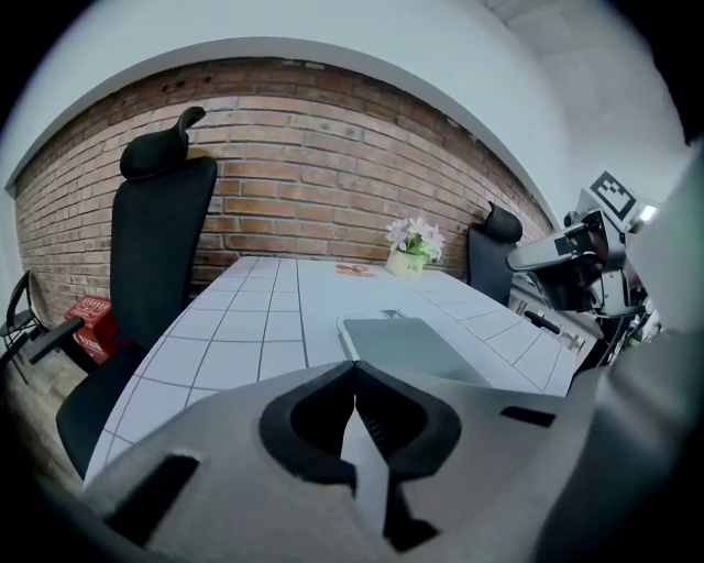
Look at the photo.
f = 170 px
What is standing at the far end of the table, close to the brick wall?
It is a small pot of pale flowers with green leaves.

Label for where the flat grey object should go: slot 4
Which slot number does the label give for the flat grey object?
The label gives slot 4.

For this image, determine the depth of the spot at pixel (447, 199).
65.0 centimetres

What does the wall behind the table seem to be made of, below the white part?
It seems to be made of reddish-brown bricks.

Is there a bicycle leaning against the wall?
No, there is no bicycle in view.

